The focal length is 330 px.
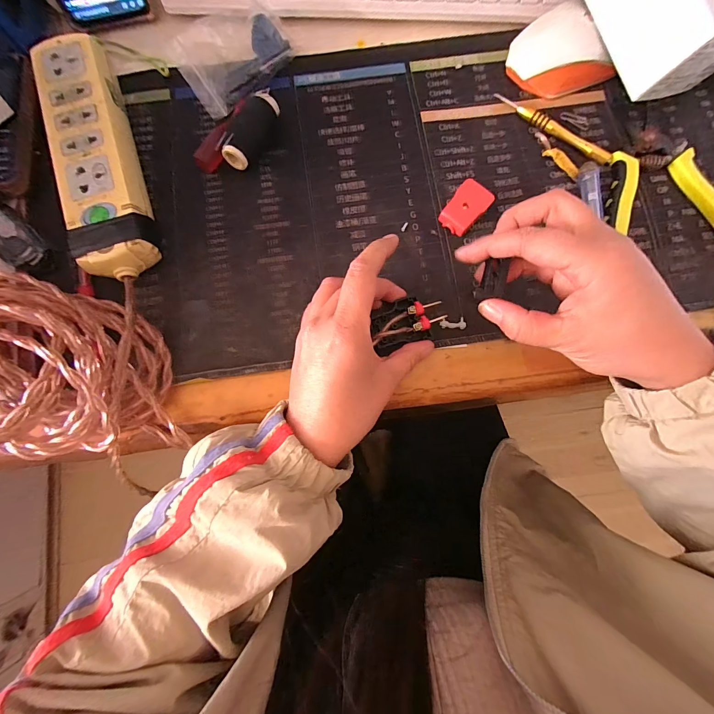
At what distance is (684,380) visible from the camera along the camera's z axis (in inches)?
7.38

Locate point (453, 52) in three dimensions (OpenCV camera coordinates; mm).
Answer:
(91, -288, 316)

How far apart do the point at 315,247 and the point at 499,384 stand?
0.628ft

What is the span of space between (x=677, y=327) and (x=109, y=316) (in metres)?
0.37

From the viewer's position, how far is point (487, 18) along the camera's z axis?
0.31 metres

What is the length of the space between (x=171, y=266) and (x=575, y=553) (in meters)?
0.44

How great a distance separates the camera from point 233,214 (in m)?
0.29

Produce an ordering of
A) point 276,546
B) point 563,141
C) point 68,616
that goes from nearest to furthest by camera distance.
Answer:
point 276,546 < point 68,616 < point 563,141

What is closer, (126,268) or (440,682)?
(440,682)

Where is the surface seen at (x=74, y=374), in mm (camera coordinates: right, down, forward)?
(-185, 12, 218)

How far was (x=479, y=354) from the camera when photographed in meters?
0.27

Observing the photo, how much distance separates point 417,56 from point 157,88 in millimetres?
245

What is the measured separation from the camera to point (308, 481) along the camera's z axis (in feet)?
0.67

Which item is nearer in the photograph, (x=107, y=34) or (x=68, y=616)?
(x=68, y=616)

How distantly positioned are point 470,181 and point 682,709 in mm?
350

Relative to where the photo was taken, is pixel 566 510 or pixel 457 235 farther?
pixel 566 510

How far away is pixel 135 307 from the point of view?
260 millimetres

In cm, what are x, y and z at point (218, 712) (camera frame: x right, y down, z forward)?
(-6.9, 17.9, 16.8)

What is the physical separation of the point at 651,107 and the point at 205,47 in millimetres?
403

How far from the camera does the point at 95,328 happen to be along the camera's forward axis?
9.54 inches

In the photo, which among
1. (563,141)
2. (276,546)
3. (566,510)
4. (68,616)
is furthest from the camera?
(566,510)

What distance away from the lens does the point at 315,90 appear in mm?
310

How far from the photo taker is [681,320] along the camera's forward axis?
188mm
